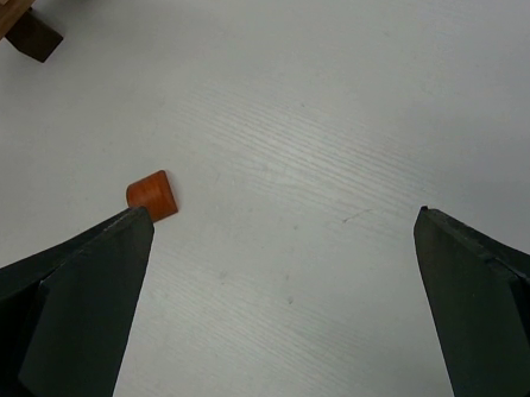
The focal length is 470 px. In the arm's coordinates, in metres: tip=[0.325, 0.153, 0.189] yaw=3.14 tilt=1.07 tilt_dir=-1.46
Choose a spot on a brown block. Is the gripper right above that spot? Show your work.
Brown block: pixel (150, 193)
Spot straight below the gripper: (340, 234)
Gap right in the picture ≈ -0.140 m
Gap up in the picture ≈ 0.032 m
Picture right, in the arm's axes = (cos(yaw), sin(yaw)) = (cos(3.14), sin(3.14)) = (-1.000, 0.002)
Picture up, in the arm's axes = (-sin(yaw), cos(yaw)) = (-0.002, -1.000)
Move = gap right · picture right + gap up · picture up = -0.140 · (-1.000, 0.002) + 0.032 · (-0.002, -1.000) = (0.140, -0.032) m
Goal = tip + move = (0.325, 0.153) + (0.140, -0.032) = (0.465, 0.121) m
Length of the move = √(0.140² + (-0.032)²) = 0.144 m
Lined up (within 0.02 m)? 0.144 ≥ 0.02, so no
